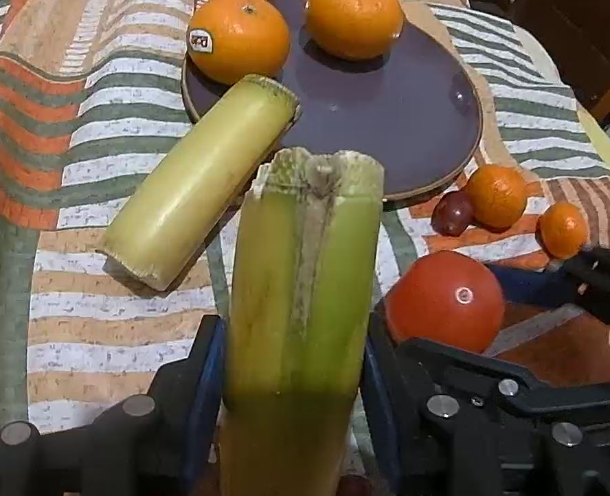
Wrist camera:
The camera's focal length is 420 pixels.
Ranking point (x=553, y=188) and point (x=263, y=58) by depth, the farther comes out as point (x=553, y=188).
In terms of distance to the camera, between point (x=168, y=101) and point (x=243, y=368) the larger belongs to point (x=168, y=101).
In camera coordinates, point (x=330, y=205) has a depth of 83 mm.
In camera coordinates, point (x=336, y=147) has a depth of 234 mm.
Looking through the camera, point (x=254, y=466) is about 92 mm away.
